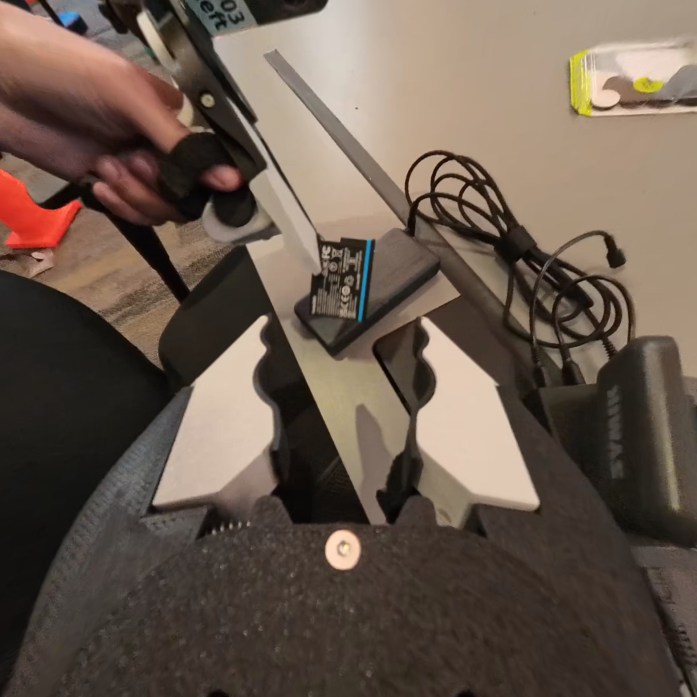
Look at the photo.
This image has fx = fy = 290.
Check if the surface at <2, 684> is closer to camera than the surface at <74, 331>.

yes

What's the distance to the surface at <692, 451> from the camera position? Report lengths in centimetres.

roughly 9.8 cm

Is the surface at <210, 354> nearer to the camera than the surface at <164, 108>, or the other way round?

the surface at <164, 108>

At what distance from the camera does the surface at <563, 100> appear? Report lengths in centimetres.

roughly 33.4 cm

